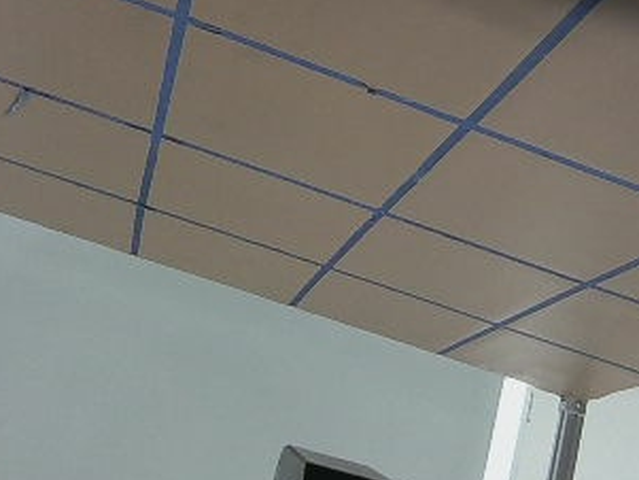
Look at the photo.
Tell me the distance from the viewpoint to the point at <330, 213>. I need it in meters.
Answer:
1.07
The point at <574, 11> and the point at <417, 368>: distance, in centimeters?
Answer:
172
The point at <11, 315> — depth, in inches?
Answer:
90
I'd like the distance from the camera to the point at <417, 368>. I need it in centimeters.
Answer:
228
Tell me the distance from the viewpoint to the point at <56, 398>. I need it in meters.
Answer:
2.25
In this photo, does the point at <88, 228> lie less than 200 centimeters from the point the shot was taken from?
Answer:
Yes.
